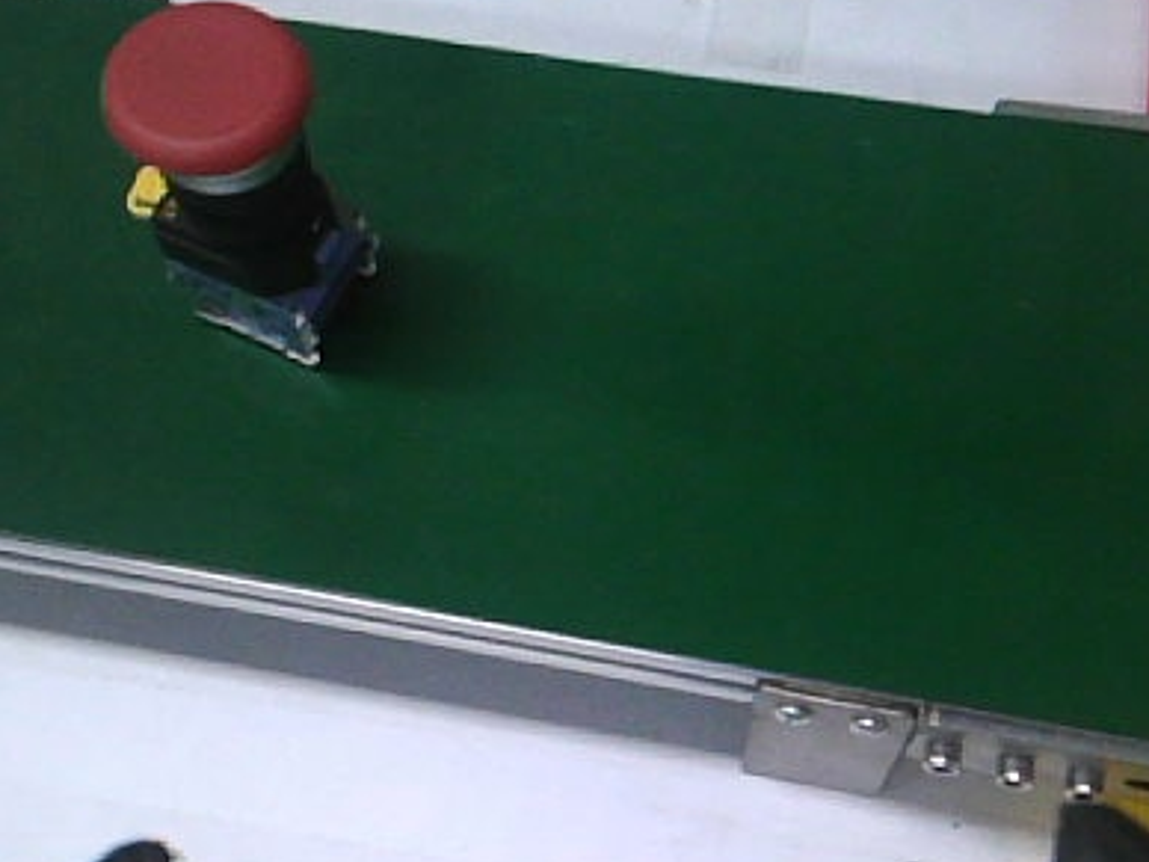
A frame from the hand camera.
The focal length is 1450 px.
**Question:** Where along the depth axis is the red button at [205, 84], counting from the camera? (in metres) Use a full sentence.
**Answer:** In this image, the depth of the red button at [205, 84] is roughly 0.273 metres.

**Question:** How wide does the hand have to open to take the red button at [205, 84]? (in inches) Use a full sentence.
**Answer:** The breadth of the red button at [205, 84] is about 1.5 inches.

